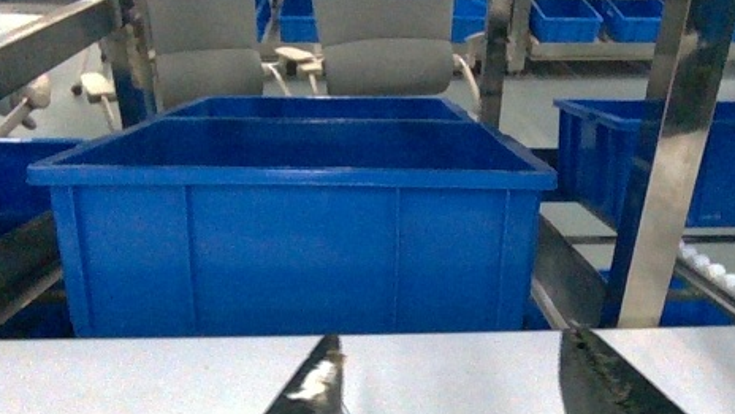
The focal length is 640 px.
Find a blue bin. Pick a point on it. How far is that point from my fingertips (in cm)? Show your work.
Where the fingertips would meet: at (457, 354), depth ≈ 10.0 cm
Blue bin: at (201, 226), depth ≈ 56.8 cm
Forward = object depth − fingertip depth = 56.8 − 10.0 = 46.8 cm
Right of the fingertips ≈ -18.6 cm
Down from the fingertips ≈ -0.8 cm
Total distance = √(forward² + right² + down²) = √(46.8² + (-18.6)² + (-0.8)²) = 50.4 cm
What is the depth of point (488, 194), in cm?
57.7
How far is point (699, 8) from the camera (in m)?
0.434
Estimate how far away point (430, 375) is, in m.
0.503
